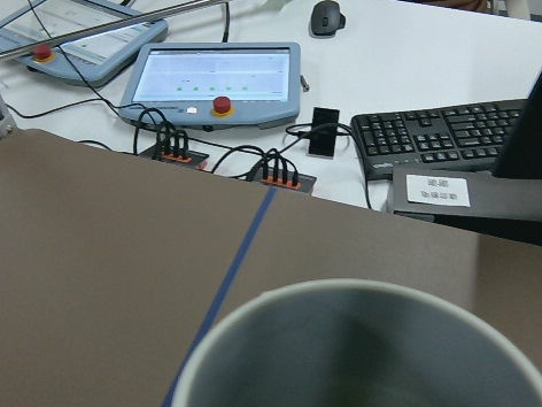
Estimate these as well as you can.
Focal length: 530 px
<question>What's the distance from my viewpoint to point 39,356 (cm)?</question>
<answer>53.1 cm</answer>
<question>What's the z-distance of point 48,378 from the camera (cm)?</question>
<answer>51.6 cm</answer>
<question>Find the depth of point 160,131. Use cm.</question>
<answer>82.6 cm</answer>
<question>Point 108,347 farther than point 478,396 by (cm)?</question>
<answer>38.6 cm</answer>
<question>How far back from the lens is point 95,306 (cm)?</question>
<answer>56.3 cm</answer>
